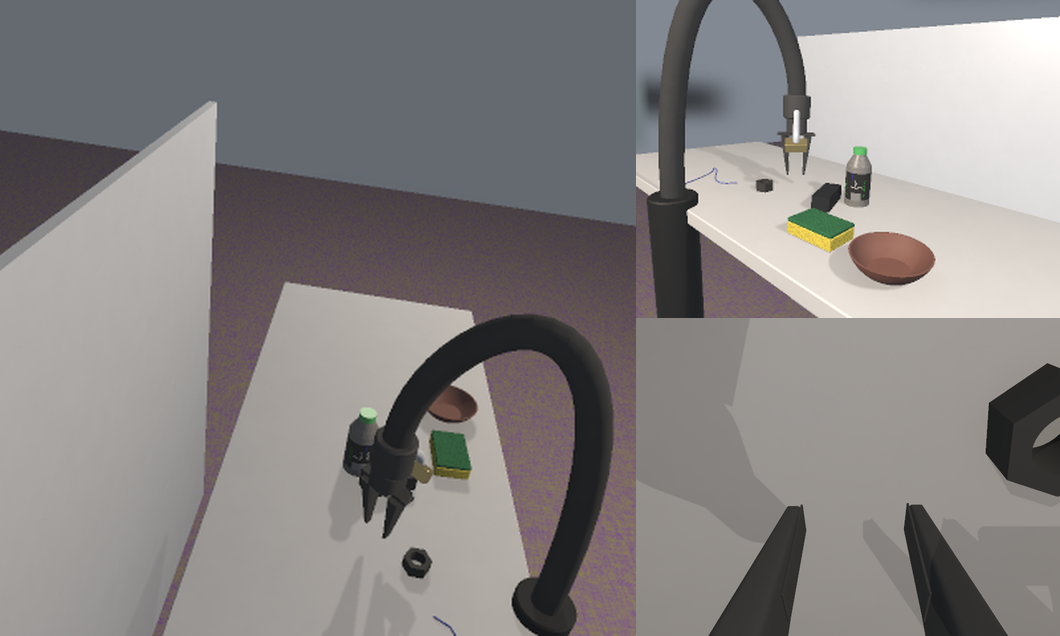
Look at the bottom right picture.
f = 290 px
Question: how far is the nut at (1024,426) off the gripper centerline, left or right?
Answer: It comes to 2.1 in to the right.

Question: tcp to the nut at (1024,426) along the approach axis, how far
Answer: Approx. 0.5 in.

